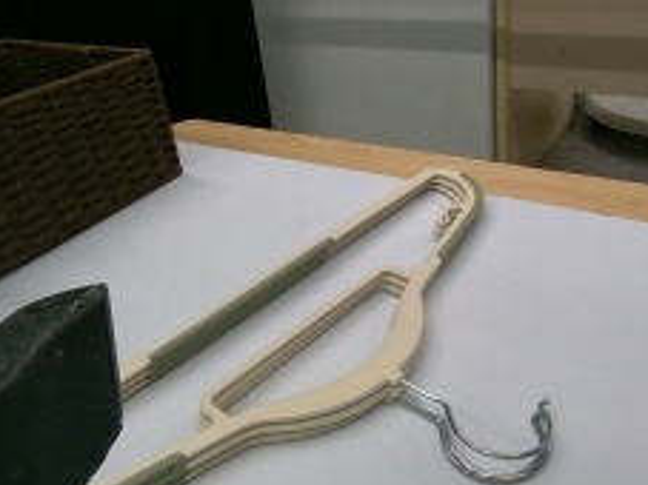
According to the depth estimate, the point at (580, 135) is 195.0 cm from the camera.
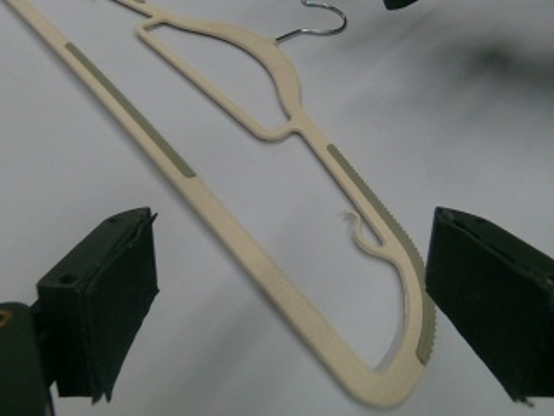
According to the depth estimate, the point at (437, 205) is 20.4 cm from the camera.
